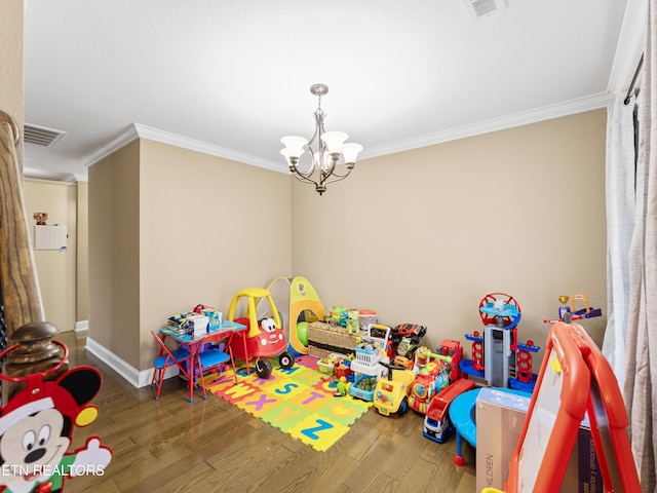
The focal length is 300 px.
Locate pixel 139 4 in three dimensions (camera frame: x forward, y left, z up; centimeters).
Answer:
(147, 93, 118)

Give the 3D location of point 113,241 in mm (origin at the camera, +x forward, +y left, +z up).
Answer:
(3344, 2397, 51)

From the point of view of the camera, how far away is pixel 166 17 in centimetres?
155

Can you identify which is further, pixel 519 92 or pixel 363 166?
pixel 363 166

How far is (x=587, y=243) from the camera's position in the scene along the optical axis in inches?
95.7

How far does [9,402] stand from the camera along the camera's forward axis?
0.42 meters

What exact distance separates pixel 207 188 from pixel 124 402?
2262 mm

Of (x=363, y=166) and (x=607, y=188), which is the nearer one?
(x=607, y=188)

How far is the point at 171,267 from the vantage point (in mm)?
3184

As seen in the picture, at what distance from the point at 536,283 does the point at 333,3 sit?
264 centimetres

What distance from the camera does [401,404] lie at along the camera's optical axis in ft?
8.11

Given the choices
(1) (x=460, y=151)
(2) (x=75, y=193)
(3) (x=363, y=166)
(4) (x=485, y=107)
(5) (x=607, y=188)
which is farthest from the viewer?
(2) (x=75, y=193)

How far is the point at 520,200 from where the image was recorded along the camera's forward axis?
272 cm

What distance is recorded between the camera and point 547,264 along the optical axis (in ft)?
8.53

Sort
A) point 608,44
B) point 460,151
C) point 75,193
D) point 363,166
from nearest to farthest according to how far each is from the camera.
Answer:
point 608,44 < point 460,151 < point 363,166 < point 75,193

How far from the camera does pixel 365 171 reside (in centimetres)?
372

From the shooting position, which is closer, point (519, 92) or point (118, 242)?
point (519, 92)

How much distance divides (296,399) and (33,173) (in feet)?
17.3

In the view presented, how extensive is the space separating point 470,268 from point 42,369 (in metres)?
3.12

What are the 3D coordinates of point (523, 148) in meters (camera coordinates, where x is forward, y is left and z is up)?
(2.71, -1.76, 0.89)

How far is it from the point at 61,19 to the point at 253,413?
2.82 meters

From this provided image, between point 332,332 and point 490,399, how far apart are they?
2.23 metres

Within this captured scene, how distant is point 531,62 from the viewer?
193cm
